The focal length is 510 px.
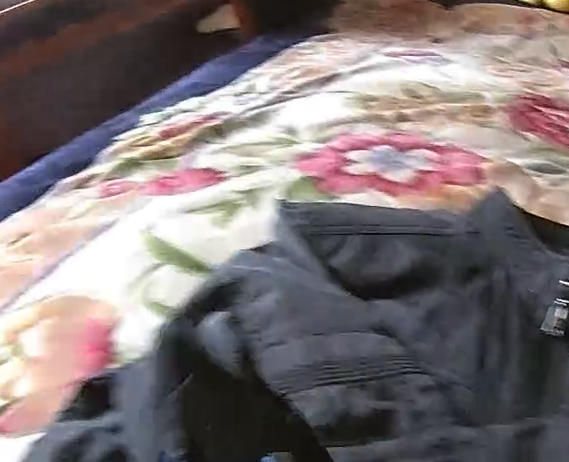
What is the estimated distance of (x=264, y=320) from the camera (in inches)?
14.49

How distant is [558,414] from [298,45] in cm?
107.9

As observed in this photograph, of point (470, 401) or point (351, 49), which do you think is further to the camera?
point (351, 49)

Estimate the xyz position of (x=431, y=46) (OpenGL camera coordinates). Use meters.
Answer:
(0.365, 0.462, -1.181)

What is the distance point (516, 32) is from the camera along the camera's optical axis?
1.161 metres

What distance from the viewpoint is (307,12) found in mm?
1296

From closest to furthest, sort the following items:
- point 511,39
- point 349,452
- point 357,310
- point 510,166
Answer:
1. point 349,452
2. point 357,310
3. point 510,166
4. point 511,39

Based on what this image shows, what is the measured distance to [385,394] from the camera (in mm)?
311

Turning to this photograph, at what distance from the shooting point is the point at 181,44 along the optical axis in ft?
5.078

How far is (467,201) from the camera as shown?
56.1cm

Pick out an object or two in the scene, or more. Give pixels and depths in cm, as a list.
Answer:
- dark navy jacket (511, 402): 29.8 cm

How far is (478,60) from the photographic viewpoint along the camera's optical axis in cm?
109.0

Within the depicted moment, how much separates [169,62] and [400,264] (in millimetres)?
1304

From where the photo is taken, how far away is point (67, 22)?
1209 millimetres

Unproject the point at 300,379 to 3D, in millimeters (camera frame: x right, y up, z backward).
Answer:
(11, -93, -318)

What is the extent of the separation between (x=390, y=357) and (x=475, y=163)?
0.408 m

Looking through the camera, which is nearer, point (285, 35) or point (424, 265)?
point (424, 265)

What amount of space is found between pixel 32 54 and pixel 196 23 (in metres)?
0.605
